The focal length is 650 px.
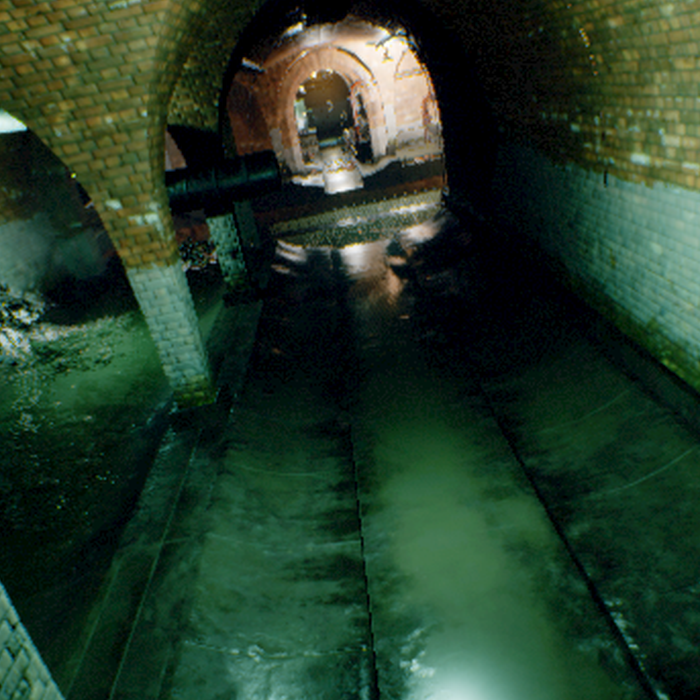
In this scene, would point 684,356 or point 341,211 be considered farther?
point 341,211

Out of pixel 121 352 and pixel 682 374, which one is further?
pixel 121 352

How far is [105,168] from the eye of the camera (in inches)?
255

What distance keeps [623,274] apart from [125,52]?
5073 millimetres

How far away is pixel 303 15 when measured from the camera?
13.9 metres

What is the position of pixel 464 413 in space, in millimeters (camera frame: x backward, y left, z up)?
(-7668, -1351, -787)

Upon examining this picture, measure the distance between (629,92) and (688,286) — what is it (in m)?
1.82

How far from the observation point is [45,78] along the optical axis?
19.2ft

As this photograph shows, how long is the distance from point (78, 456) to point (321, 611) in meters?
5.11

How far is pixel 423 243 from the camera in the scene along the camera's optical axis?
1535cm

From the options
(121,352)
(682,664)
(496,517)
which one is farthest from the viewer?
(121,352)

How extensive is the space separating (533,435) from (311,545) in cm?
262

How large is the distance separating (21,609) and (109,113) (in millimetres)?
4429

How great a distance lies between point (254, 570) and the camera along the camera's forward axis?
5.16m

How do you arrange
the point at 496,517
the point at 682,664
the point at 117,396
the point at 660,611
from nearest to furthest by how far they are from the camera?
the point at 682,664 < the point at 660,611 < the point at 496,517 < the point at 117,396

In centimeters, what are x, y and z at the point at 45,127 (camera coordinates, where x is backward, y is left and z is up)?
(-619, 269, 190)

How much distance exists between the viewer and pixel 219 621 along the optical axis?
4.53 metres

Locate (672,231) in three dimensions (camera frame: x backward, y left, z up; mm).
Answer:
(-5811, -2761, 962)

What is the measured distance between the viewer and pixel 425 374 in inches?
352

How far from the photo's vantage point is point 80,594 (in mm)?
5223

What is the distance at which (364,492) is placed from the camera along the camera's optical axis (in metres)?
6.45

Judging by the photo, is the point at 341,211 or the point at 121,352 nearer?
the point at 121,352

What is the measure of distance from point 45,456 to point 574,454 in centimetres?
679
